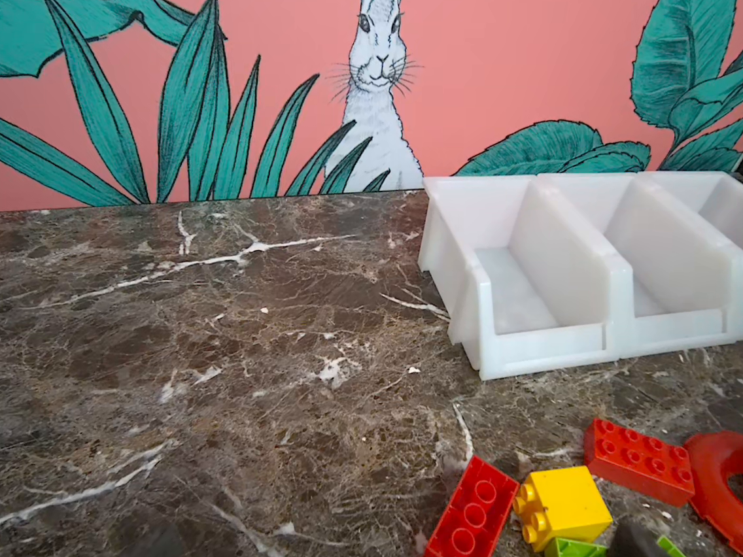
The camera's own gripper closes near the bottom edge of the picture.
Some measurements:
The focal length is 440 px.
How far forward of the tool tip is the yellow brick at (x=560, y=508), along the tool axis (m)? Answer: 0.114m
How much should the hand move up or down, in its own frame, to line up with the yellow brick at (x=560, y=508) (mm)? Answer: Down by 129mm
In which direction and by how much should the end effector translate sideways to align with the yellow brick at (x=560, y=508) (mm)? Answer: Right by 99mm
